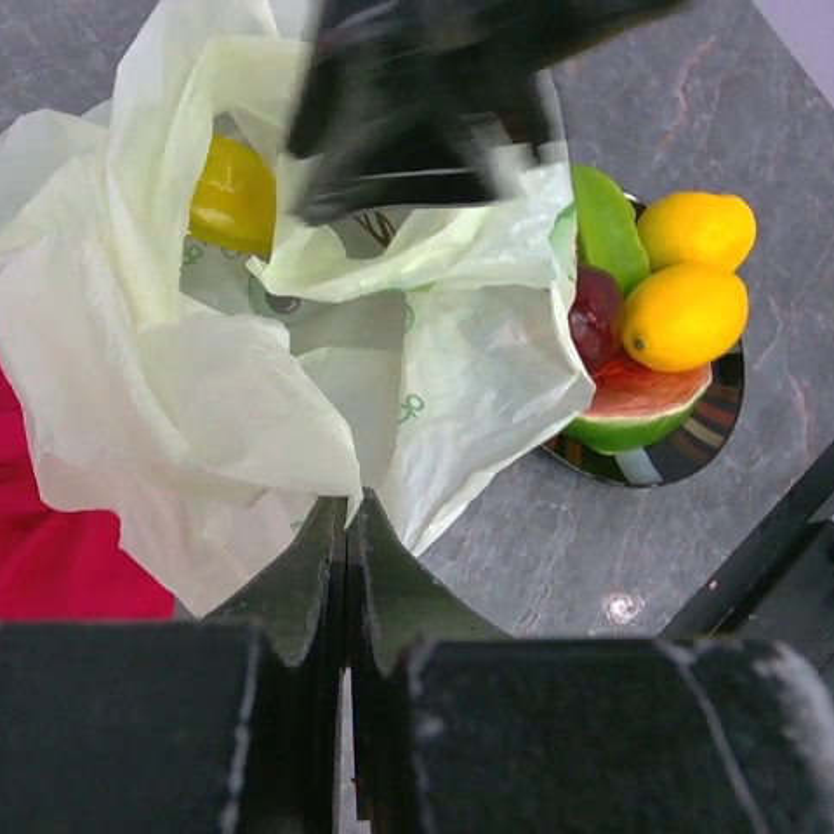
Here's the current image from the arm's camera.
**Question:** Determine the physical width of the yellow fruit at column 687, row 313. (in millimetres)
**Answer:** 74 millimetres

**Question:** Give an estimate of the distance between the plastic bag at column 197, row 400 and the yellow fruit at column 687, row 313. (in millimetres)
**Answer:** 327 millimetres

